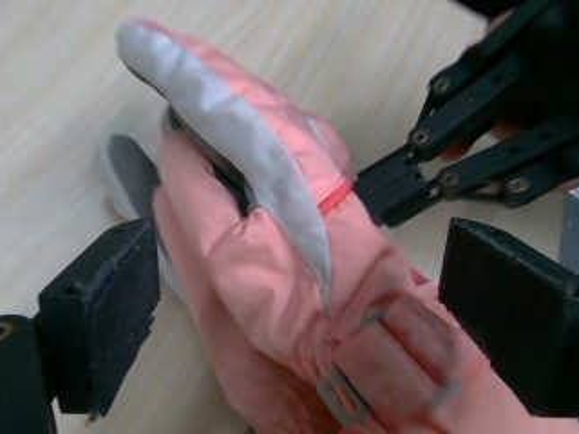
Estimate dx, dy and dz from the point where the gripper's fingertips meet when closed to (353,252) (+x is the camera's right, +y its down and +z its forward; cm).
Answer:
(1.7, 0.3, 0.8)

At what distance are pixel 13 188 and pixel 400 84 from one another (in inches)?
9.70

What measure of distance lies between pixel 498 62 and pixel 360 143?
0.103 metres

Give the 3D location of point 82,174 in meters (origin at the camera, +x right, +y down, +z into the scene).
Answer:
(-0.103, -0.021, 0.189)

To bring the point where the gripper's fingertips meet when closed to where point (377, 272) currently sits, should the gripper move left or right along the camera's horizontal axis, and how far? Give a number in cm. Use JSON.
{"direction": "right", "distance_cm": 2.4}

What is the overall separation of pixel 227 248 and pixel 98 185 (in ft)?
0.344

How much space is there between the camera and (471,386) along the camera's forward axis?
10.0 cm

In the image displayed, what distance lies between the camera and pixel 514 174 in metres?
0.142

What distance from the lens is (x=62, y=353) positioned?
6.3cm

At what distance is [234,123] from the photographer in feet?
0.397

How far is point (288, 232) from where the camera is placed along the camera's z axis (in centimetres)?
12.3

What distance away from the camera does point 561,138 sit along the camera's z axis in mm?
136

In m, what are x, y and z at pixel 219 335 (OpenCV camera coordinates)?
(-0.025, 0.042, 0.138)

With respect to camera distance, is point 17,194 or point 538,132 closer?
point 538,132

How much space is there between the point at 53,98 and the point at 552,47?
0.224m

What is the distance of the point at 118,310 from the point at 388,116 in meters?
0.231

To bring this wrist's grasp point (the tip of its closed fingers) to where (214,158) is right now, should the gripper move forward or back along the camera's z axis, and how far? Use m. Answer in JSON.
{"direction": "forward", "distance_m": 0.019}

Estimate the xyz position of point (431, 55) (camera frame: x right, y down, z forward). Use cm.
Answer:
(10.7, -12.3, 30.3)

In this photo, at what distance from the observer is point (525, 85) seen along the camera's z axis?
0.149 metres

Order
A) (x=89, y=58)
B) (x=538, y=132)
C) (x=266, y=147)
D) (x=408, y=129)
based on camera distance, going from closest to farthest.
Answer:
(x=266, y=147) < (x=538, y=132) < (x=89, y=58) < (x=408, y=129)

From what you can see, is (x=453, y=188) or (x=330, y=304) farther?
(x=453, y=188)

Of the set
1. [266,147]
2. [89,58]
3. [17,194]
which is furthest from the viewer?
[89,58]

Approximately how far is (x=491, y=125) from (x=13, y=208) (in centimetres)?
21.4

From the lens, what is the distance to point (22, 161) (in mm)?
183

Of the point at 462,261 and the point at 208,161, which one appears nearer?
the point at 462,261

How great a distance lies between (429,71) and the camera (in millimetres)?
295

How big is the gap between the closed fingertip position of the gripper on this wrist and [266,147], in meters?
0.031
